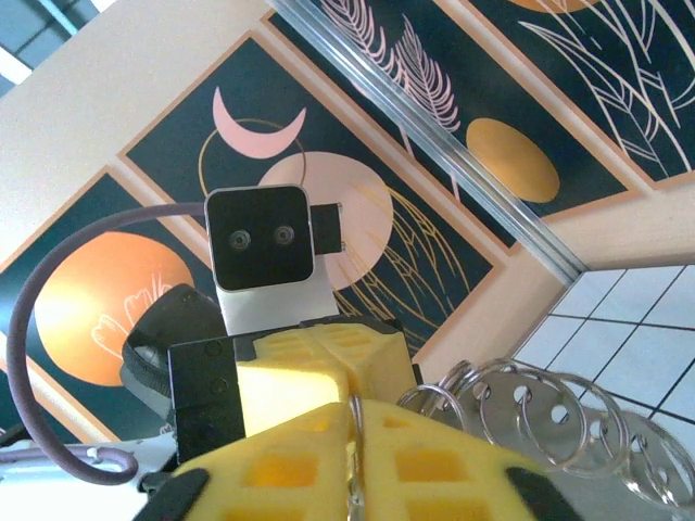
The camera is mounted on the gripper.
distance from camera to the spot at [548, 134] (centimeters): 57.1
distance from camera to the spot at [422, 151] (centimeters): 78.3
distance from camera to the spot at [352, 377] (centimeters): 10.0
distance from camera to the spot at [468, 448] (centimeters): 6.8
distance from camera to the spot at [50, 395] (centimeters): 70.7
